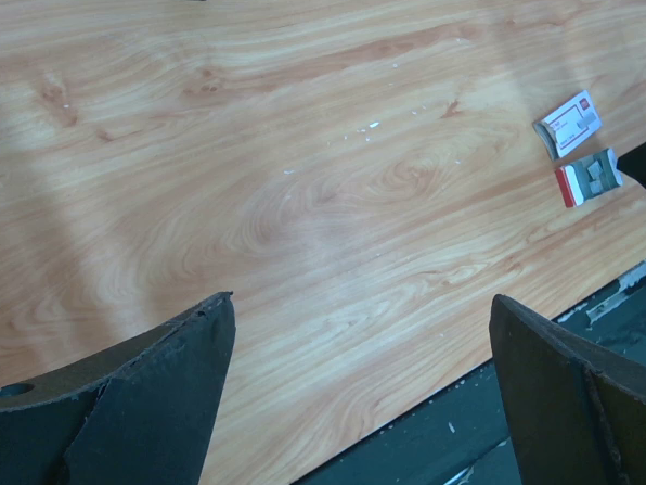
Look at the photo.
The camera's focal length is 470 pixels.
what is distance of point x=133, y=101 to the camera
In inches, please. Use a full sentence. Measured from the camera, point x=133, y=101 is 12.2 inches away.
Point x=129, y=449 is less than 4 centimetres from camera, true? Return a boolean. false
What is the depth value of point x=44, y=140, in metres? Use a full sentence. The distance from the camera to point x=44, y=140 is 0.293 metres.
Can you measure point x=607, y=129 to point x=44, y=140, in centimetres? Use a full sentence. The estimated distance from point x=44, y=140 to point x=607, y=129 is 47.3 centimetres.
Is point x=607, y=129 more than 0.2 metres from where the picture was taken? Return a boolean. true
